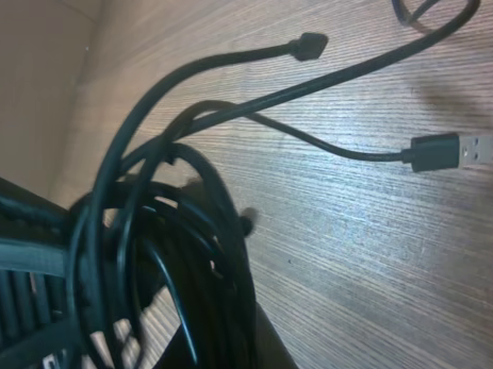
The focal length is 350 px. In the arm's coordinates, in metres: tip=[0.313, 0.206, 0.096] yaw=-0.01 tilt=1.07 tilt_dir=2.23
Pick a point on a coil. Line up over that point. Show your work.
Coil: at (159, 229)
Going straight down, the gripper lands at: (401, 315)
Gap right in the picture ~ -0.006 m
Gap up in the picture ~ 0.023 m
Picture right, in the arm's axes = (cos(yaw), sin(yaw)) = (cos(-0.01), sin(-0.01)) = (1.000, -0.010)
Picture up, in the arm's axes = (-sin(yaw), cos(yaw)) = (0.010, 1.000)
Move = gap right * picture right + gap up * picture up = -0.006 * (1.000, -0.010) + 0.023 * (0.010, 1.000) = (-0.006, 0.023) m
Goal = tip + move = (0.313, 0.206) + (-0.006, 0.023) = (0.307, 0.229) m
Distance to move = sqrt((-0.006)**2 + 0.023**2) = 0.024 m
Lined up before the move (within 0.02 m)? 0.024 >= 0.02, so no
